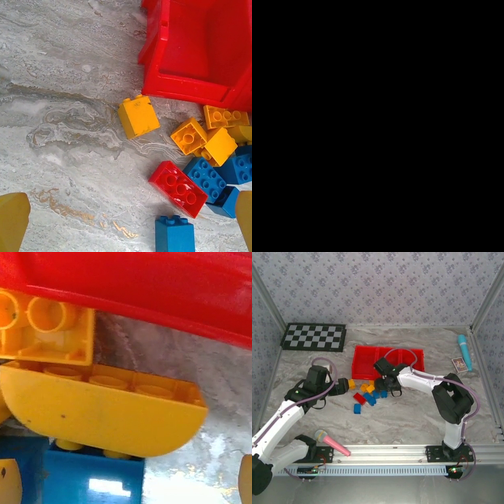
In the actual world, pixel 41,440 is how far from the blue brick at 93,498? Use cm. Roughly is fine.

4

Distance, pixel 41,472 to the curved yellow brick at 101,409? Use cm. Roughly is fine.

5

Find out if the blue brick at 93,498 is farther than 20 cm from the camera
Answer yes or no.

No.

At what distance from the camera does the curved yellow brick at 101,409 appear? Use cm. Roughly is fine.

9

